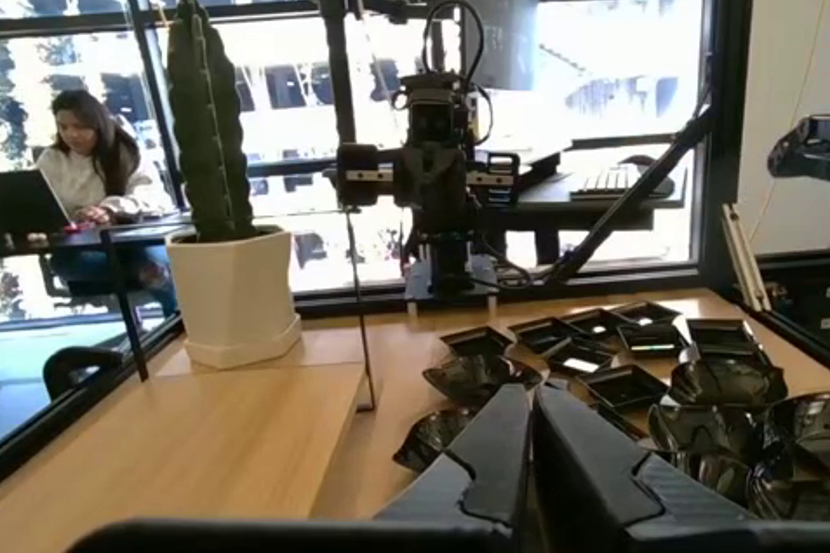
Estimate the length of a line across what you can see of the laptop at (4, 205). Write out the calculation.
Physical size ≈ 20.7 cm
Edges: (3, 173), (5, 234)
Apparent size = √((5 - 3)² + (234 - 173)²) = 61 px
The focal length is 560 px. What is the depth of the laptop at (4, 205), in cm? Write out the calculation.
Distance from the camera = focal length · physical size / apparent size = 560 · 20.7 / 61 = 190.0 cm
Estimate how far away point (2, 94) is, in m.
2.90
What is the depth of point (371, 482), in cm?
40.4
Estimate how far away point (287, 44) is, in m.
2.94
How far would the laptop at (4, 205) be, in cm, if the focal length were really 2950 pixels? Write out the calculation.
Distance from the camera = focal length · physical size / apparent size = 2950 · 20.7 / 61 = 1001.1 cm
